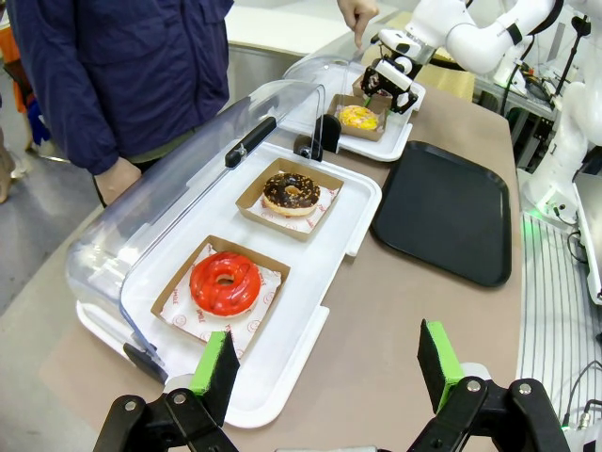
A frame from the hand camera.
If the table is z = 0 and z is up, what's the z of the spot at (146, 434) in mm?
296
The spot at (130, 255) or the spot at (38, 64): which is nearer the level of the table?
spot at (130, 255)
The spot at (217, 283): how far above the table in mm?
37
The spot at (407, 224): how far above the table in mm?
0
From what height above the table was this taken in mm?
405
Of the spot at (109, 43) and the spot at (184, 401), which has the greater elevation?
spot at (184, 401)
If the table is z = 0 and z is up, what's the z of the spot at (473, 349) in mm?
0
